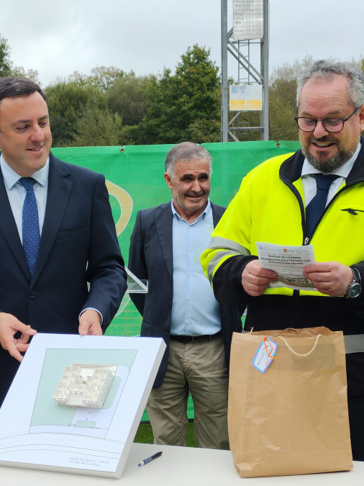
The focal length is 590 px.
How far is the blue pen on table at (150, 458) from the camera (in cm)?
172.5
